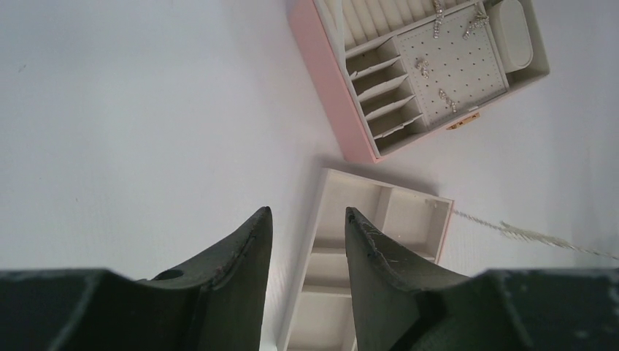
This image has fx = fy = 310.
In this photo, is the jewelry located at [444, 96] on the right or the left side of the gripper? Right
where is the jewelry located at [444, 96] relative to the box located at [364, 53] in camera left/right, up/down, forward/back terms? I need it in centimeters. Right by 8.2 centimetres, down by 3.9 centimetres and forward by 1.3 centimetres
